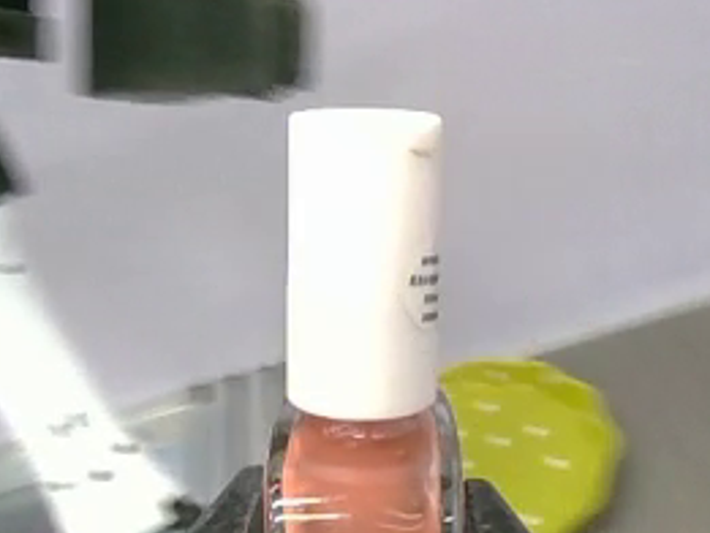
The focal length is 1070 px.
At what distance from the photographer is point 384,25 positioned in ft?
2.36

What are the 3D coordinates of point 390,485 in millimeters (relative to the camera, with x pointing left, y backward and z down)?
(-4, -103, 22)

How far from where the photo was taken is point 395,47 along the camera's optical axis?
72.6 centimetres

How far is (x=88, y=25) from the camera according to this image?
202 millimetres

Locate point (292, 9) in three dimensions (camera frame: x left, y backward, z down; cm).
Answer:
(0.9, -15.6, -3.6)

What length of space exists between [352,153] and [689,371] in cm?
66.7

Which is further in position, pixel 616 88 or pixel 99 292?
pixel 99 292

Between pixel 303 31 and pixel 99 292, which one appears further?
pixel 99 292

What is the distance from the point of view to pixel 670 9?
2.387 ft

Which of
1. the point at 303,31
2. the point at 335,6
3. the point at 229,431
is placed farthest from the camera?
the point at 229,431

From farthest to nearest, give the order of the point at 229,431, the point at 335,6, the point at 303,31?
1. the point at 229,431
2. the point at 335,6
3. the point at 303,31

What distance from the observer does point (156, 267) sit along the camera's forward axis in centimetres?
80.7

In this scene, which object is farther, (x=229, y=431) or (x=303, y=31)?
(x=229, y=431)

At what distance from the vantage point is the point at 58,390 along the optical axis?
520 millimetres

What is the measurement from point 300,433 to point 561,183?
70.3 cm

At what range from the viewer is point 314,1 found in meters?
0.71

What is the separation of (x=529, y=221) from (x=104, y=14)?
631 mm

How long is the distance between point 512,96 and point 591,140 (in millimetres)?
70

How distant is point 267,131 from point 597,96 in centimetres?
23.1

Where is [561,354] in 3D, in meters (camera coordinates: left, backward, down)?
(-0.152, -0.775, 0.065)

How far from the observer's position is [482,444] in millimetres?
705

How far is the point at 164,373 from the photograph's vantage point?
0.86m
